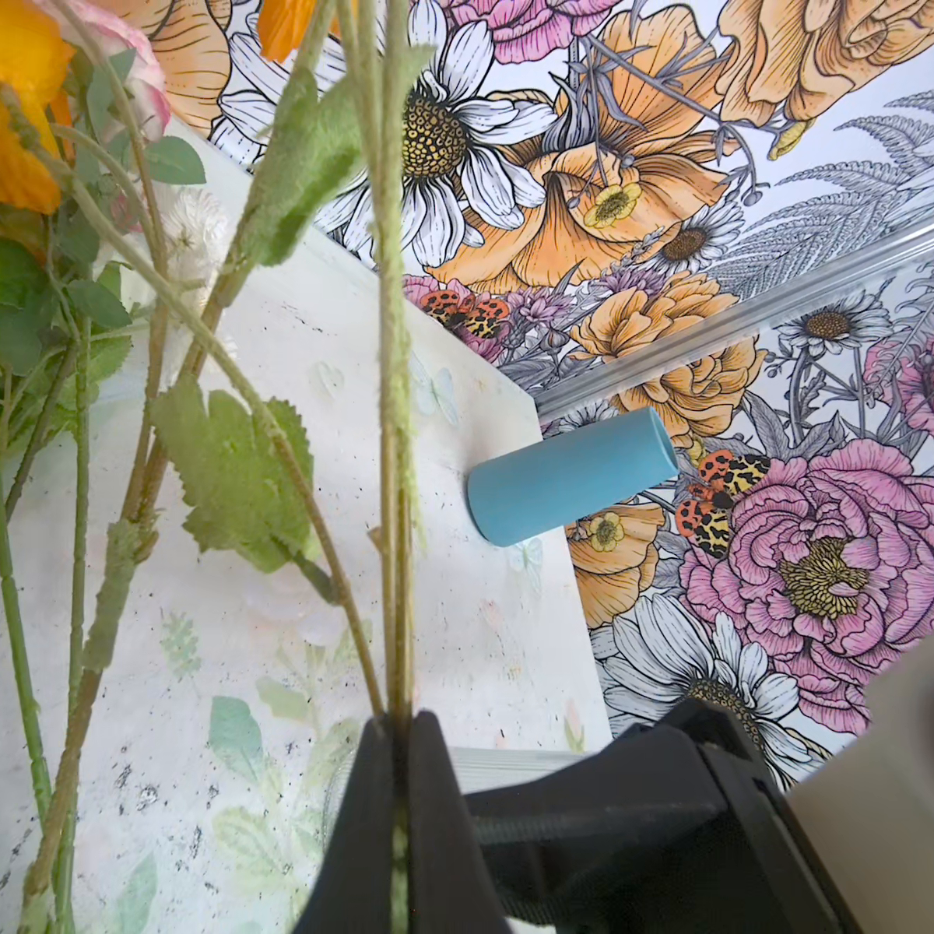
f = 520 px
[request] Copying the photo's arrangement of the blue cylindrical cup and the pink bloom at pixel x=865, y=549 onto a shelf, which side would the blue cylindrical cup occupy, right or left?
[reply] Left.
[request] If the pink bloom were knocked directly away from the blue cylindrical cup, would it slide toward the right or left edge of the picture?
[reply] Right.
